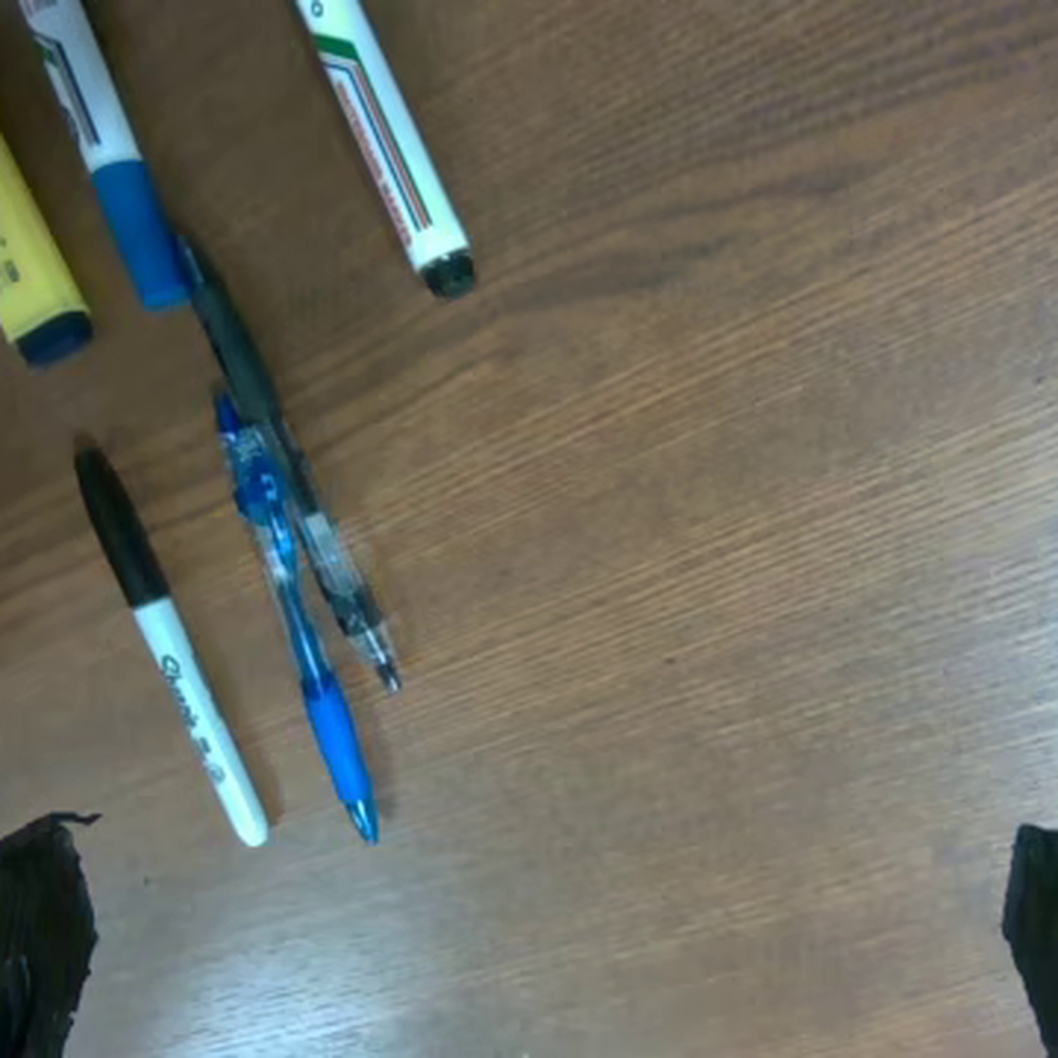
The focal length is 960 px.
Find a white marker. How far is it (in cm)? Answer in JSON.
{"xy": [107, 501], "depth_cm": 29.4}
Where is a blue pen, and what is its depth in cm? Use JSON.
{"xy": [245, 439], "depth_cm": 27.8}
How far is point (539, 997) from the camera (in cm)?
30.8
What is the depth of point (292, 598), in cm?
28.8
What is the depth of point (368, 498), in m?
0.282
